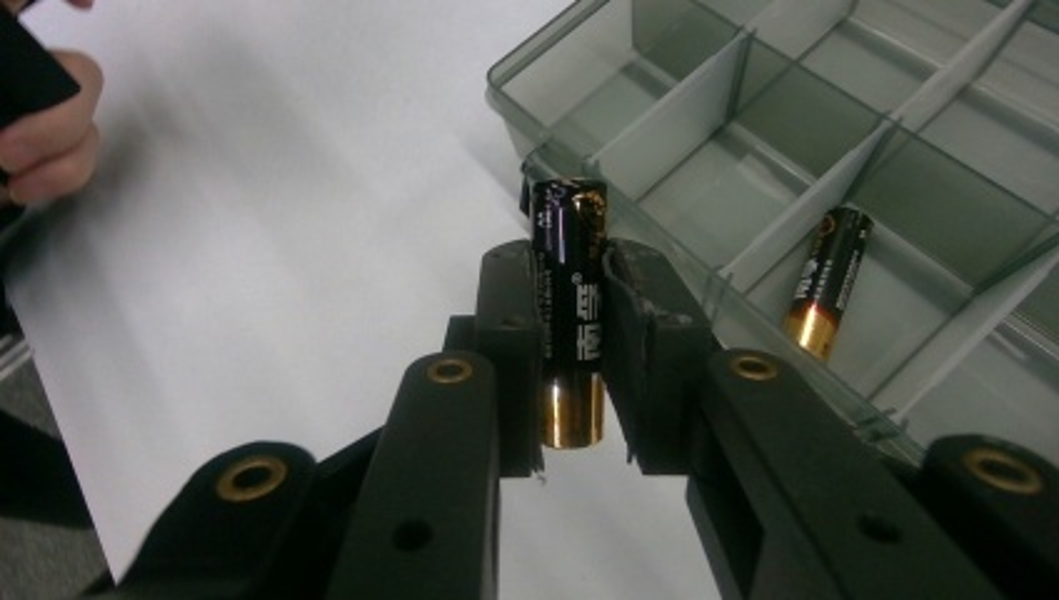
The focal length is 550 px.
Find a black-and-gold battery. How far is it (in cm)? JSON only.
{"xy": [568, 201], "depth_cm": 9.4}
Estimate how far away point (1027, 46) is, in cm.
18.2
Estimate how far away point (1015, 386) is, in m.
0.150
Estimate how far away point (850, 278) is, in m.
0.158
